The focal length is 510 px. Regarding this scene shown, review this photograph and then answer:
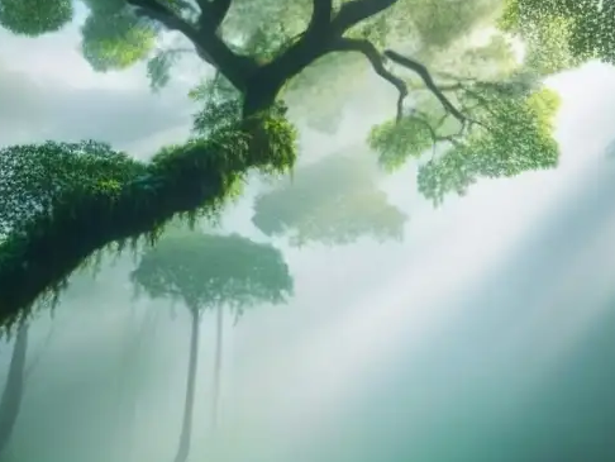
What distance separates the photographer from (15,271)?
17.8ft

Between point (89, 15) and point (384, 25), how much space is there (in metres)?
5.78

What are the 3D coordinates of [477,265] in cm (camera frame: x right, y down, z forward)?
(1149, 204, 3633)

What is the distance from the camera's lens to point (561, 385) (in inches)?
908

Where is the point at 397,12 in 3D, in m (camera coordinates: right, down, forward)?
(1.81, -4.57, 10.19)

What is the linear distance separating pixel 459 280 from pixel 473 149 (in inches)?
1155

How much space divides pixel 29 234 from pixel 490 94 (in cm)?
732

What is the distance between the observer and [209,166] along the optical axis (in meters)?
6.16

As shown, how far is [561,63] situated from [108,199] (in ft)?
24.6

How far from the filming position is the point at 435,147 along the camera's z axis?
9227mm

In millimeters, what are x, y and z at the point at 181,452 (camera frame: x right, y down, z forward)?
(-4437, 7438, 17829)

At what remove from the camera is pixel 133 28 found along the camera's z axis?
901cm

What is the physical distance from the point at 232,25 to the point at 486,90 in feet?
20.6

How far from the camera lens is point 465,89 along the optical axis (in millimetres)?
8570

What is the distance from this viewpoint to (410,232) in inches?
2120

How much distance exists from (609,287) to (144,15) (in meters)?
25.3

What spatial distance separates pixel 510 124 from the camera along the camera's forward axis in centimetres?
836

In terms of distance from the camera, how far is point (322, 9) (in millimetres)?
7220

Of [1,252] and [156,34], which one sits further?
[156,34]
